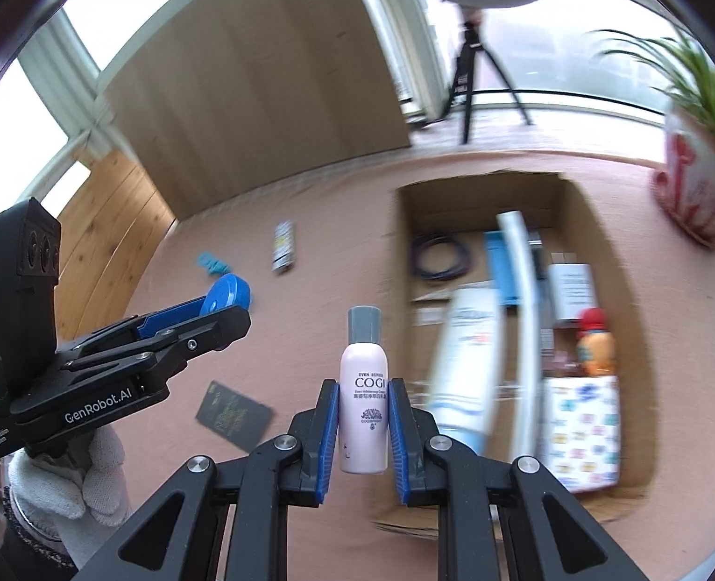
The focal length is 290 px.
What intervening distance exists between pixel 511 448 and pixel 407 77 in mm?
562

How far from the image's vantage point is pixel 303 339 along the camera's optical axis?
10.62 inches

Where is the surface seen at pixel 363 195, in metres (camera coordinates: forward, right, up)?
(0.363, 0.008, 0.123)

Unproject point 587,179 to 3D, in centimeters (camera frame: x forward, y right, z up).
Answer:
(25.8, 28.7, 14.9)

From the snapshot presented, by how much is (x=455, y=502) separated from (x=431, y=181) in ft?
0.786

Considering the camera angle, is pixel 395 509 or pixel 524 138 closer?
pixel 395 509

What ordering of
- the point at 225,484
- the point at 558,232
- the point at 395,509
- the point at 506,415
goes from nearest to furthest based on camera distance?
the point at 225,484 → the point at 395,509 → the point at 506,415 → the point at 558,232

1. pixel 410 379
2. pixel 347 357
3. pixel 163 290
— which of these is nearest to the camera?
pixel 347 357

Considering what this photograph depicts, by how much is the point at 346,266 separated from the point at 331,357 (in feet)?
0.324

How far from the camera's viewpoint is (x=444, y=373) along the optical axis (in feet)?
0.573

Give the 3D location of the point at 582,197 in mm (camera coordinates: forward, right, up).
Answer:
(178, 186, 83)

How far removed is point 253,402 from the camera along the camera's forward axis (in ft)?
0.816

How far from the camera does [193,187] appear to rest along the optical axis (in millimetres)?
511

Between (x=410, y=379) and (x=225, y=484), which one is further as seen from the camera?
(x=410, y=379)

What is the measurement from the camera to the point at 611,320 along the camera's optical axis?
0.146 metres

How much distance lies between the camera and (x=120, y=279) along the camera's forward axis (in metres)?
0.469

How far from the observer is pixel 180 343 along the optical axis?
4.39 inches

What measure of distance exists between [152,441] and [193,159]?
495 millimetres

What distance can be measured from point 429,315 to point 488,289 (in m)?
0.053

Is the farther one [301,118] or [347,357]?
[301,118]

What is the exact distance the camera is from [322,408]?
3.69 inches

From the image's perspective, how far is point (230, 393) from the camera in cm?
26.3

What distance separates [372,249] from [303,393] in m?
0.160
